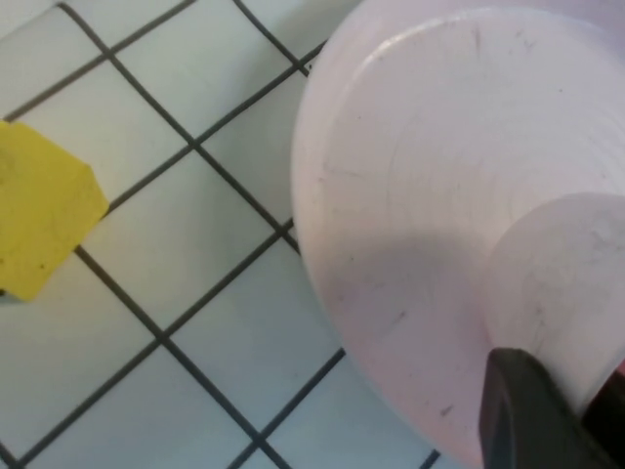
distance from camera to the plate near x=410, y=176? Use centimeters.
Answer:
approx. 20.3 cm
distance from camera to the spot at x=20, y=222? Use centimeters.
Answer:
approx. 15.0 cm
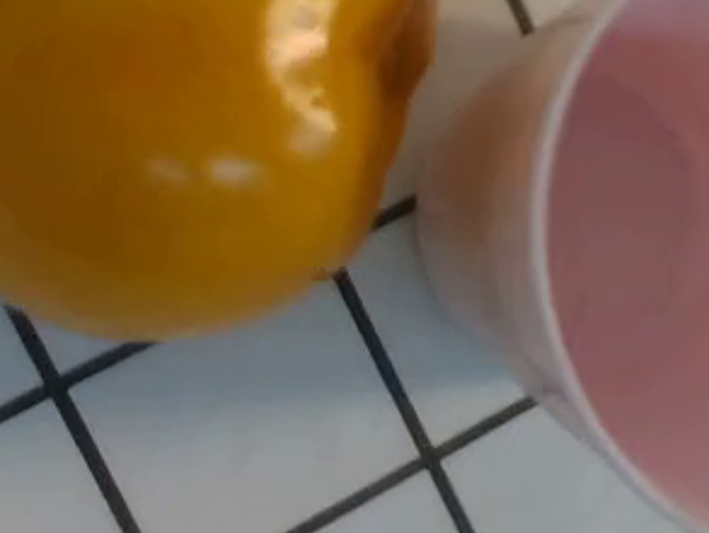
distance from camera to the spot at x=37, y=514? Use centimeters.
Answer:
approx. 24.1 cm
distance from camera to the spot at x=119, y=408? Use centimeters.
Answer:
approx. 24.3 cm
